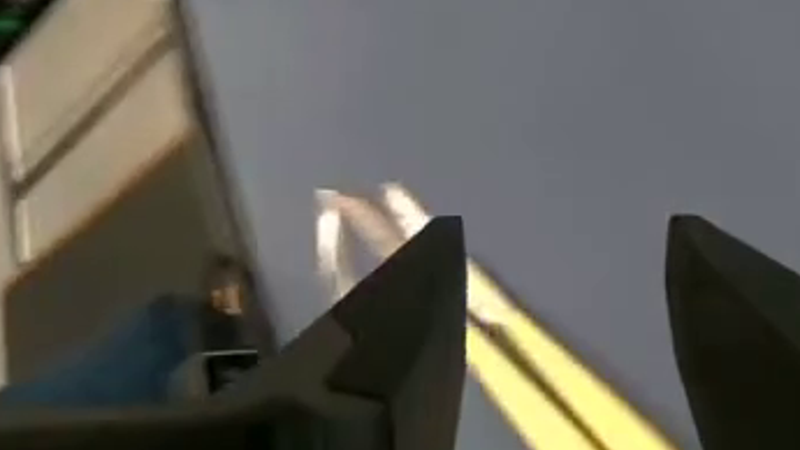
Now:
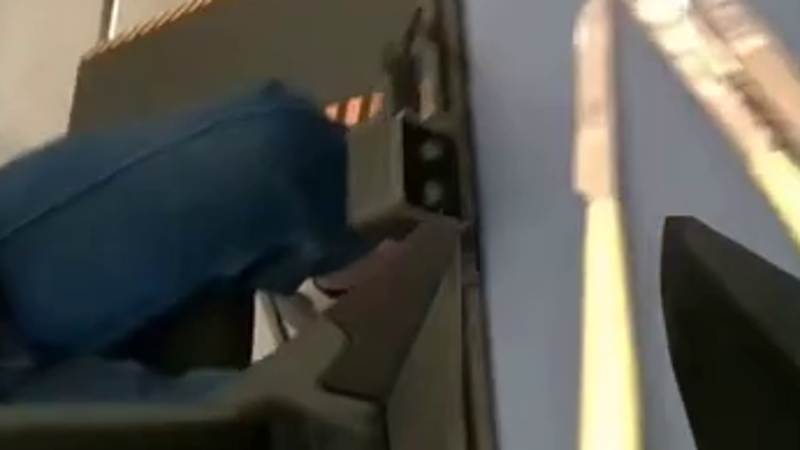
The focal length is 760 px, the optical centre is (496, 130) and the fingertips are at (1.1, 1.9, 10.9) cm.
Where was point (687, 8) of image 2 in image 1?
[379, 217]
